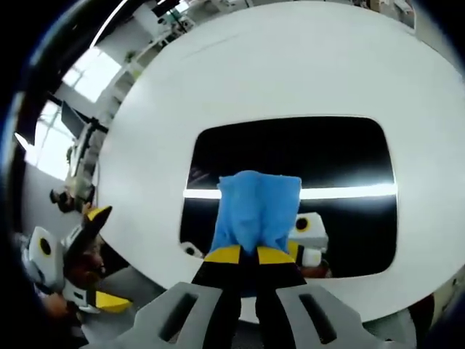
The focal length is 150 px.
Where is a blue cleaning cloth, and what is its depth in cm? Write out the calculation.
Pixel: (259, 203)
Opposite edges: (218, 209), (295, 219)
Apparent size = √((295 − 218)² + (219 − 209)²) = 78 px
True size ≈ 6.1 cm
Depth = focal length × true size ÷ apparent size = 150 × 6.1 ÷ 78 = 11.7 cm
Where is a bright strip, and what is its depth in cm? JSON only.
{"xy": [335, 193], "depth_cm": 11.8}
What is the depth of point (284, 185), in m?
0.12
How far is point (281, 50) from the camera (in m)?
0.21
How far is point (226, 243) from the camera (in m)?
0.11
